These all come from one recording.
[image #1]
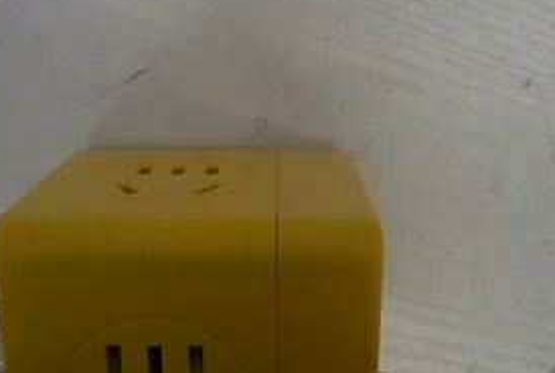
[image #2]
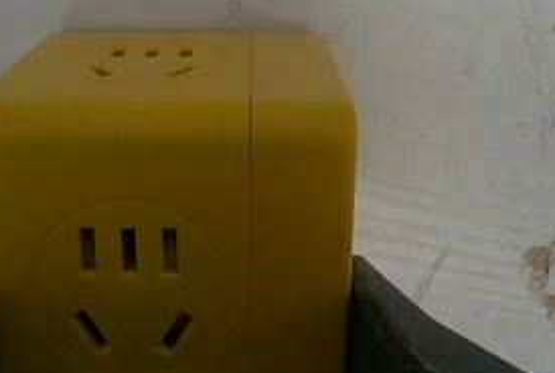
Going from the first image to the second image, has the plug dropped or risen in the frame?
risen
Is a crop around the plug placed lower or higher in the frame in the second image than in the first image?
higher
